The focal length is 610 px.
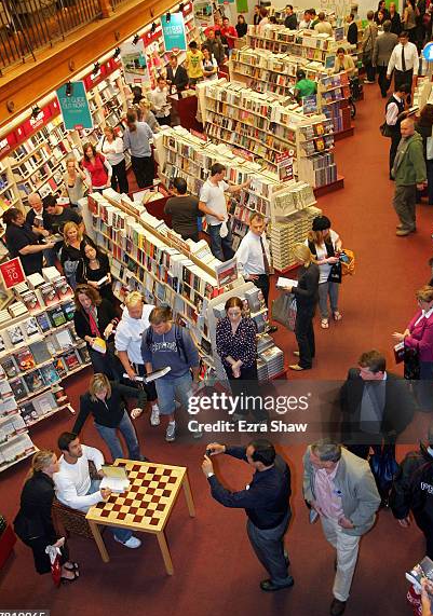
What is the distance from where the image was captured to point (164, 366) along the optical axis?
5851 mm

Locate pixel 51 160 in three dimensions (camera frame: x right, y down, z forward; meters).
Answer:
(-2.95, -2.64, 10.88)

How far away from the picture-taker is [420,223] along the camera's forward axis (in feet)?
30.5

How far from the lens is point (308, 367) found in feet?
22.9

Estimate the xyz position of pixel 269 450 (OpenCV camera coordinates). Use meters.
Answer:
(0.33, 0.89, 3.84)

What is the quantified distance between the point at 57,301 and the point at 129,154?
21.0 ft

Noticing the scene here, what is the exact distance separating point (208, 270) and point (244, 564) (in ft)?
9.71

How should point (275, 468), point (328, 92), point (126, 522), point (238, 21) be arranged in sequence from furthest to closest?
1. point (238, 21)
2. point (328, 92)
3. point (126, 522)
4. point (275, 468)

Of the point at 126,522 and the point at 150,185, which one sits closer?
the point at 126,522

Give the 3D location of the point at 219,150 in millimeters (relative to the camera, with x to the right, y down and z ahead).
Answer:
(52, -2526, 9765)

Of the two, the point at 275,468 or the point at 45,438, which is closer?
the point at 275,468

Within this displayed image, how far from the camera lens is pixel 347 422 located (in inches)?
192

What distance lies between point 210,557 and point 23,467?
2.31m

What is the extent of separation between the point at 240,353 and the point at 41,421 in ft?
8.85

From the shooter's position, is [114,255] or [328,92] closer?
[114,255]

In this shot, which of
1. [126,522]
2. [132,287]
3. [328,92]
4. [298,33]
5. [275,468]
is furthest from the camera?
[298,33]

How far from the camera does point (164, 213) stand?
9.06 metres

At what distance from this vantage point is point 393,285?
26.6 feet

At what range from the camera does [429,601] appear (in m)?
3.51

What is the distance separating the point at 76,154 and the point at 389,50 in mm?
7765

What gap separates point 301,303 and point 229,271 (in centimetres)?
83

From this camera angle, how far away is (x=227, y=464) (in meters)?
6.03

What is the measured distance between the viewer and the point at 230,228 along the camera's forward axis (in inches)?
365
